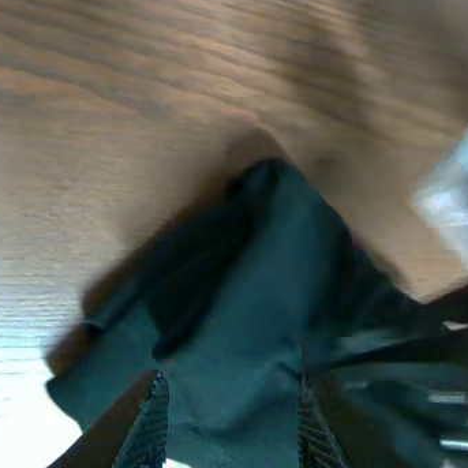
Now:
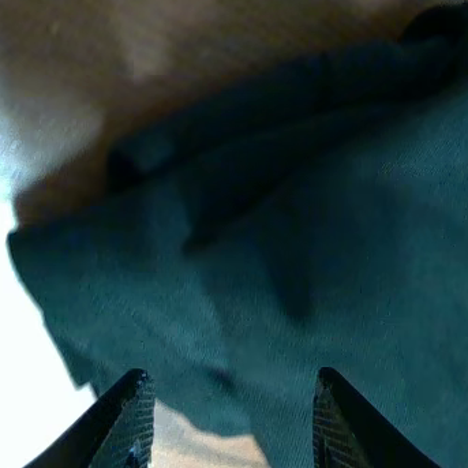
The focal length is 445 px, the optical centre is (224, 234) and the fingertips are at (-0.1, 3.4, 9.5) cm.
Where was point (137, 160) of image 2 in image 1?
[95, 321]
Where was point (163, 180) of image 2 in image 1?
[121, 320]
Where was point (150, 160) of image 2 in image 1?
[102, 321]
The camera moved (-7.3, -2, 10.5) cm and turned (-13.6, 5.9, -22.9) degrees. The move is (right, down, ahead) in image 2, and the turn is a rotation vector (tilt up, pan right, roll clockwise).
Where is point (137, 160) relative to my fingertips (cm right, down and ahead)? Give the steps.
In image 1: (95, 321)
Lens distortion: small
With the camera's turn undone = (95, 321) rotated by (13.6, -5.9, 22.9) degrees = (42, 150)
Parallax in x = 42 - 137 = -95 px
Pixels from centre = 42 - 224 = -182 px
Depth = (focal length * move right - pixels from centre * move ahead) / parallax = (445 * (-7.3) - (-182) * 10.5) / (-95) = (-3248.5 - (-1911)) / (-95) = -1337.5 / (-95) = 14.1 cm
Right of the camera = (x - centre x) * depth / focal length = (137 - 224) * 14.1 / 445 = -2.8 cm
Down from the camera = (y - centre y) * depth / focal length = (160 - 234) * 14.1 / 445 = -2.3 cm
From the fingertips = (right, down, depth) - fingertips = (-2.8, -2.3, 14.1) - (-0.1, 3.4, 9.5) = (-2.7, -5.7, 4.6) cm
Between the fingers? no
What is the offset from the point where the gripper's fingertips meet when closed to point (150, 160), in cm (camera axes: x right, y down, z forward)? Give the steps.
In image 1: (102, 321)
Lens distortion: small
With the camera's turn undone = (102, 321) rotated by (13.6, -5.9, 22.9) degrees = (49, 153)
Parallax in x = 49 - 150 = -101 px
Pixels from centre = 49 - 224 = -175 px
Depth = (focal length * move right - pixels from centre * move ahead) / parallax = (445 * (-7.3) - (-175) * 10.5) / (-101) = (-3248.5 - (-1837.5)) / (-101) = -1411 / (-101) = 14.0 cm
Right of the camera = (x - centre x) * depth / focal length = (150 - 224) * 14.0 / 445 = -2.3 cm
Down from the camera = (y - centre y) * depth / focal length = (160 - 234) * 14.0 / 445 = -2.3 cm
From the fingertips = (right, down, depth) - fingertips = (-2.3, -2.3, 14.0) - (-0.1, 3.4, 9.5) = (-2.2, -5.7, 4.5) cm
Between the fingers? no
